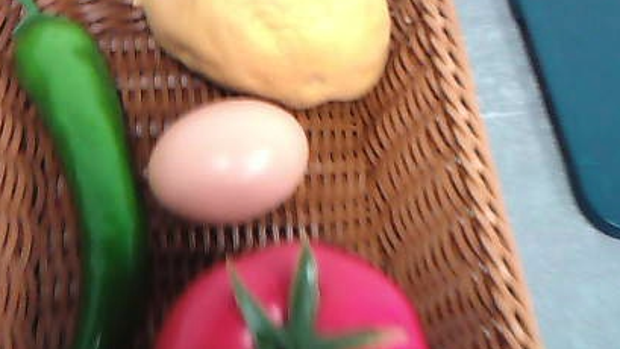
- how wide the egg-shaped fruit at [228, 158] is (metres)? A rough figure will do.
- 0.06 m
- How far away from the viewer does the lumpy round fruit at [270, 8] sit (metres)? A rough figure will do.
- 0.25 m
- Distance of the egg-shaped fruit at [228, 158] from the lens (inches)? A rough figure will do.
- 10 in
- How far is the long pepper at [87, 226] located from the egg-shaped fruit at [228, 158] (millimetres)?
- 54 mm
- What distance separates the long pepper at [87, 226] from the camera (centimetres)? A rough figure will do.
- 24 cm
